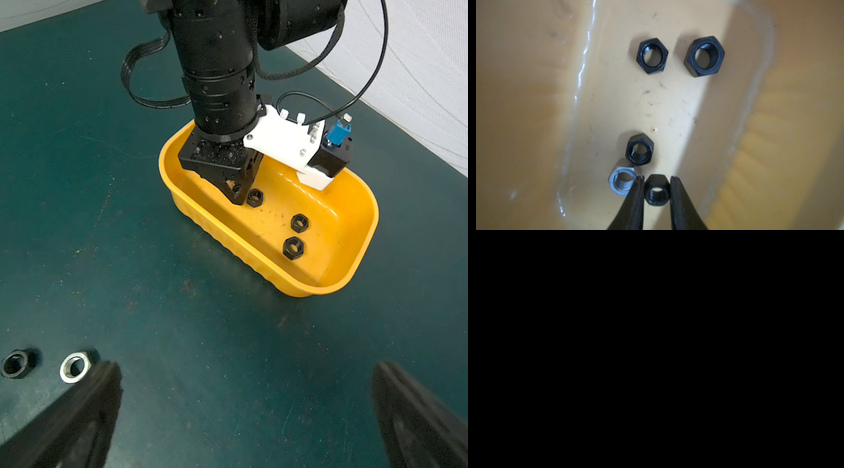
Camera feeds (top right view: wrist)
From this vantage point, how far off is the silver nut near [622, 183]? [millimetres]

Roughly 111 millimetres.

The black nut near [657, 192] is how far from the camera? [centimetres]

Roughly 9.3 centimetres.

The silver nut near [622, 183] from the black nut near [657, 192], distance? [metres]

Roughly 0.035 metres.

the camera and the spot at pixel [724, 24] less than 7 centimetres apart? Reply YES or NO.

NO.

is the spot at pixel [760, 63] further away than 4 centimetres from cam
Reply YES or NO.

YES.

